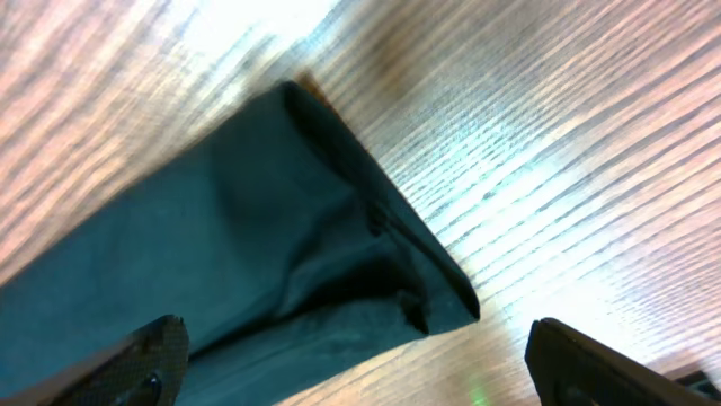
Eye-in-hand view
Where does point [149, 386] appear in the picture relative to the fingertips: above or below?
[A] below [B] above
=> [A] below
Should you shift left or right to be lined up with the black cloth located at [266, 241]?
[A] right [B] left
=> [B] left
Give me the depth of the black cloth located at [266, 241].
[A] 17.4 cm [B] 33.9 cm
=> [A] 17.4 cm
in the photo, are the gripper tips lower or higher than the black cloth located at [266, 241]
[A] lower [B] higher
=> [A] lower
